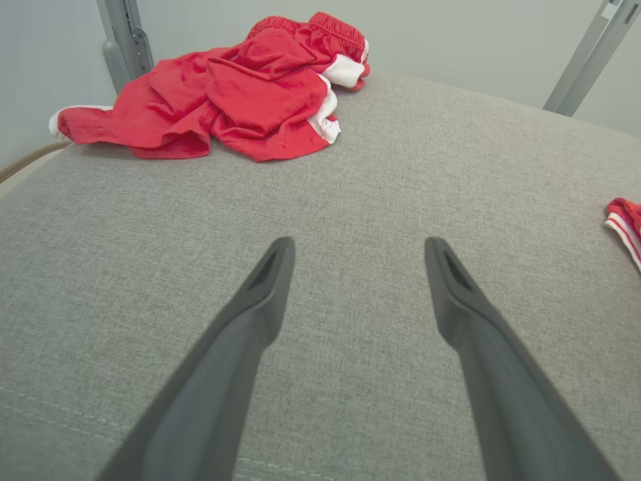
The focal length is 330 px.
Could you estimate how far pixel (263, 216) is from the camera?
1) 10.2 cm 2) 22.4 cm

2

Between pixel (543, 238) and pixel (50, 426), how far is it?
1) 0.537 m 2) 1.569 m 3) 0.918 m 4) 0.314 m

4

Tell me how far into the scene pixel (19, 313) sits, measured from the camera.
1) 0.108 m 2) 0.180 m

2

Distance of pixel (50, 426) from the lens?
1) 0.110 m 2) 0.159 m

2

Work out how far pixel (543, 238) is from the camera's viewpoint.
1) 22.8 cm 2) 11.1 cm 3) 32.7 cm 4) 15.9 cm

1

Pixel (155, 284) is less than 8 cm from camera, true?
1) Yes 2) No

2

